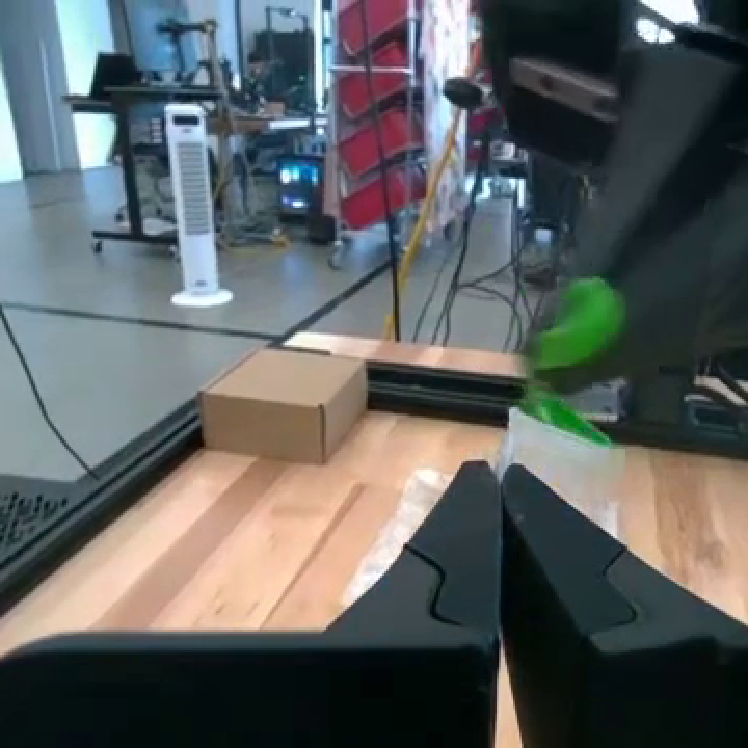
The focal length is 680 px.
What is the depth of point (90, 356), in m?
2.663
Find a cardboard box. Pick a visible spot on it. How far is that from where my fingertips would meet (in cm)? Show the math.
Where the fingertips would meet: pixel (493, 498), depth ≈ 11.0 cm
Cardboard box: pixel (285, 404), depth ≈ 51.8 cm
Ahead = object depth − fingertip depth = 51.8 − 11.0 = 40.8 cm
Right of the fingertips ≈ -12.2 cm
Down from the fingertips ≈ -0.1 cm
Straight-line distance = √(ahead² + right² + down²) = √(40.8² + (-12.2)² + (-0.1)²) = 42.6 cm
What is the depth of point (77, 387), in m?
2.387
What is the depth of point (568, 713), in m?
0.065
